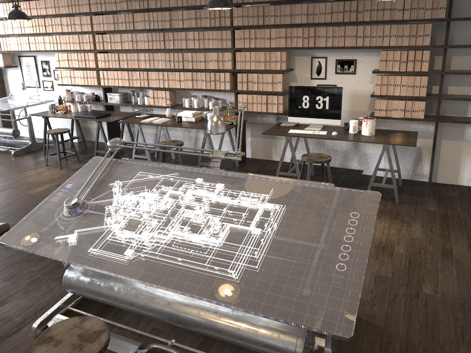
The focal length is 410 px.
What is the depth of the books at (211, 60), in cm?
557.4
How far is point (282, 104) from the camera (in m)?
5.296
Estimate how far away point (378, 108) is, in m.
4.808
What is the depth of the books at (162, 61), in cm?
591.9
